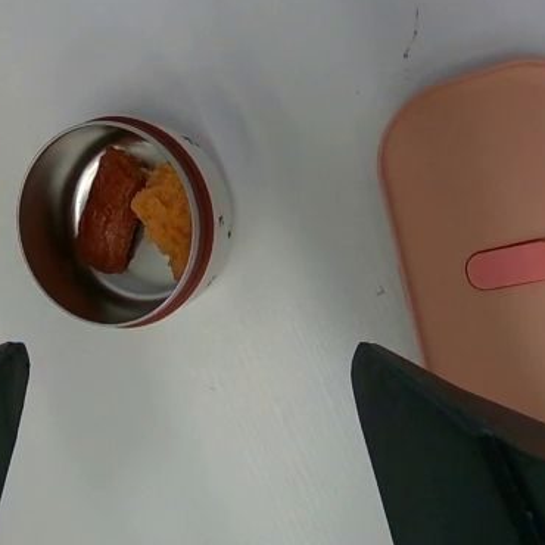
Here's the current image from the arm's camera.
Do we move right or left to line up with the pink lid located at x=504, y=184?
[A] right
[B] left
A
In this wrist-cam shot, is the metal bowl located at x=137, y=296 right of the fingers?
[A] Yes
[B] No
B
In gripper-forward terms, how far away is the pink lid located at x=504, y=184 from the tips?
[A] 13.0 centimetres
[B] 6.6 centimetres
A
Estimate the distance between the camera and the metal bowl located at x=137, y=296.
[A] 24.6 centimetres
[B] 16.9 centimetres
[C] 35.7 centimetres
C
